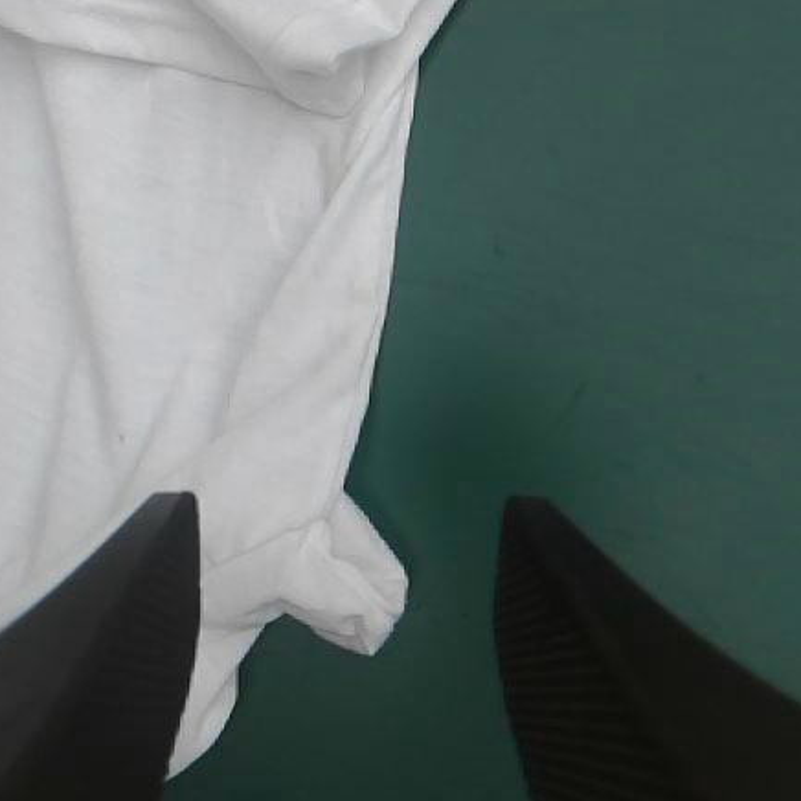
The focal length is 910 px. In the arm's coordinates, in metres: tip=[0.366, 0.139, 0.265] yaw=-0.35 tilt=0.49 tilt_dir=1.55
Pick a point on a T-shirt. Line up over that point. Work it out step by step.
T-shirt: at (48, 291)
Where the gripper would land: (431, 471)
Error right in the image ≈ -0.134 m
Error up in the image ≈ 0.060 m
Image right, in the arm's axes = (cos(yaw), sin(yaw)) = (cos(-0.35), sin(-0.35)) = (0.939, -0.343)
Image up, in the arm's axes = (-sin(yaw), cos(yaw)) = (0.343, 0.939)
Move = error right × image right + error up × image up = -0.134 × (0.939, -0.343) + 0.060 × (0.343, 0.939) = (-0.105, 0.102) m
New position = tip + move = (0.366, 0.139) + (-0.105, 0.102) = (0.261, 0.241) m
Length of the move = √((-0.105)² + 0.102²) = 0.146 m
Already lined up (within 0.02 m)? 0.146 ≥ 0.02, so no
